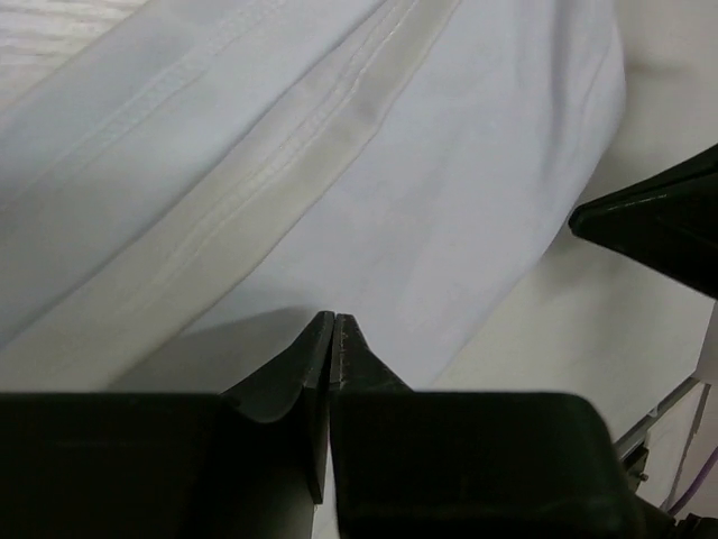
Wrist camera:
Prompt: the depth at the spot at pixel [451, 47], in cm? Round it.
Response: 19

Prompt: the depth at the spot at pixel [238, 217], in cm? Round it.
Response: 15

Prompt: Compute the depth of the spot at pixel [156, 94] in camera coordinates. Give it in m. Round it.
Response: 0.13

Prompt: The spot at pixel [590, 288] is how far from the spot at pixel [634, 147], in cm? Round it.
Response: 11

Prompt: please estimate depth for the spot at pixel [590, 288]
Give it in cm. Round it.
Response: 34

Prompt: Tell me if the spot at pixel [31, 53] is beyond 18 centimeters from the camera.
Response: no

